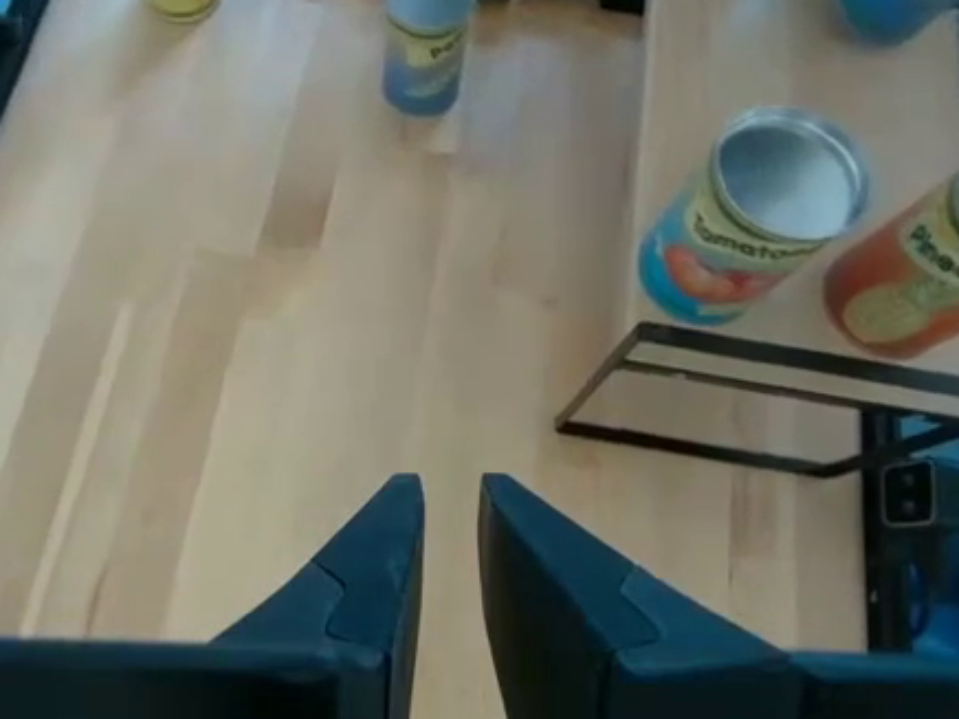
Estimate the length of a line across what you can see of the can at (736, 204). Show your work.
Real size ≈ 6.0 cm
Endpoints: (701, 169), (798, 265)
Size in pixels = √((798 − 701)² + (265 − 169)²) = 136 px
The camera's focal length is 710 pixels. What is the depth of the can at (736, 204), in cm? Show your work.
Distance from the camera = focal length × real size / size in pixels = 710 × 6.0 / 136 = 31.3 cm
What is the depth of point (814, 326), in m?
0.391
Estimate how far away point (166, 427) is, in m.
0.519
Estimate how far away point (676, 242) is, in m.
0.352
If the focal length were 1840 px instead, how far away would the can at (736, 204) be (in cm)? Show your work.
Distance from the camera = focal length × real size / size in pixels = 1840 × 6.0 / 136 = 81.2 cm
